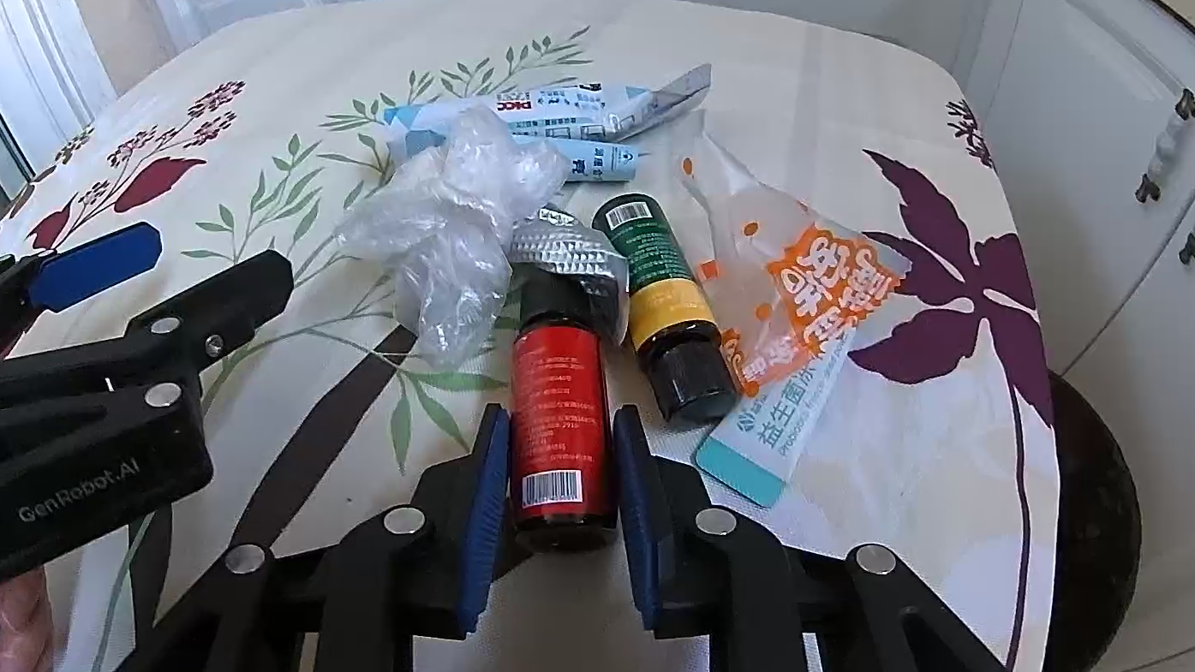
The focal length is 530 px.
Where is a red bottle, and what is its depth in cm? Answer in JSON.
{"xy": [563, 502], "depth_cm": 9.9}
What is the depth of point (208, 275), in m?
0.187
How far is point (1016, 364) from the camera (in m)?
0.124
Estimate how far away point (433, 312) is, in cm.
13.7
